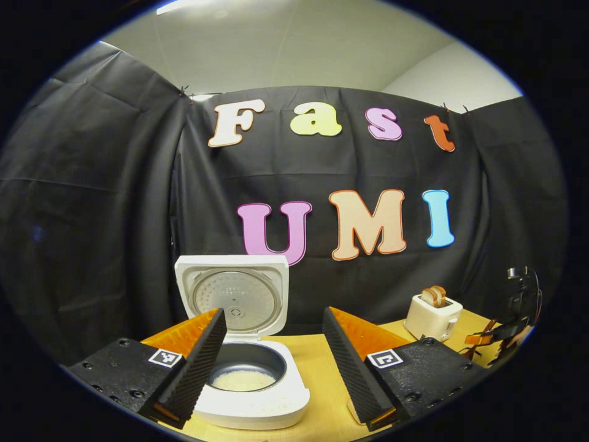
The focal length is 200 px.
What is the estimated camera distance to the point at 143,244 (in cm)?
57.5

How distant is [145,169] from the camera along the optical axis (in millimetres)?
588

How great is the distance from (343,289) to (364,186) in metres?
0.476

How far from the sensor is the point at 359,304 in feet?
2.405

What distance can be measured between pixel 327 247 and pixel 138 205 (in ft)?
2.477

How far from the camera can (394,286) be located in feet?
2.375

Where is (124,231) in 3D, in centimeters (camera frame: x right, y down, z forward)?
(-57.1, 3.9, 47.9)

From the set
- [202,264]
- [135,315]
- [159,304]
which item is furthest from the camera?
[159,304]

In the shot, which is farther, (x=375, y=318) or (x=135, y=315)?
(x=375, y=318)

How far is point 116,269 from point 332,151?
3.124 ft

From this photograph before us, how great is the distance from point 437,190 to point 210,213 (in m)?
1.038

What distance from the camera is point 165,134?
691mm

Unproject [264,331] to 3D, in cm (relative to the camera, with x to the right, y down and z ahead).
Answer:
(-6.5, 29.7, 39.5)

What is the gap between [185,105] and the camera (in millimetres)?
790

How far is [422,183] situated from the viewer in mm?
728

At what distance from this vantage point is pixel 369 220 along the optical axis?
0.729 m

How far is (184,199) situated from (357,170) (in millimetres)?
734

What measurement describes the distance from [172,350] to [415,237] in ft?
2.875

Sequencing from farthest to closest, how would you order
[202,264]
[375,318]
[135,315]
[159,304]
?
[375,318] > [159,304] > [135,315] > [202,264]

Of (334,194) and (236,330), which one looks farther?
(334,194)

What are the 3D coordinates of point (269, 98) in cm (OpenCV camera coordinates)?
(-11.1, -71.4, 81.9)

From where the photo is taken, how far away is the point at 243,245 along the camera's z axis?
0.780m

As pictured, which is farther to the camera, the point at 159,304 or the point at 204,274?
the point at 159,304
